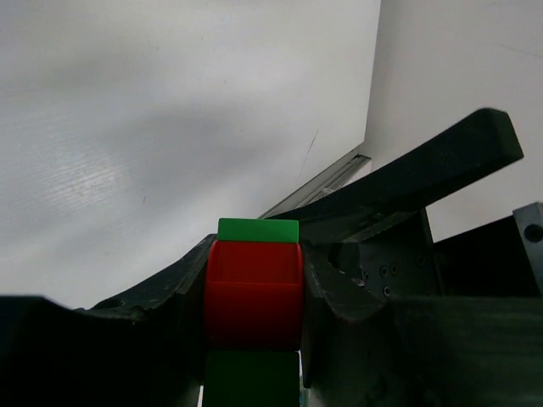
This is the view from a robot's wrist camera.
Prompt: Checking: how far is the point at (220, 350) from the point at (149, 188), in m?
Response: ~0.237 metres.

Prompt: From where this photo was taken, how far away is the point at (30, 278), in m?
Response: ~0.251 metres.

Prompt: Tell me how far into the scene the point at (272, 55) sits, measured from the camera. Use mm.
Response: ~405 millimetres.

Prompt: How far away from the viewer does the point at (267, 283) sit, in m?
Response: ~0.111 metres.

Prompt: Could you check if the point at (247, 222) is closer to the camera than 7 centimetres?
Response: No.

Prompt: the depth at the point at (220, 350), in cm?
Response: ~11.2 centimetres.

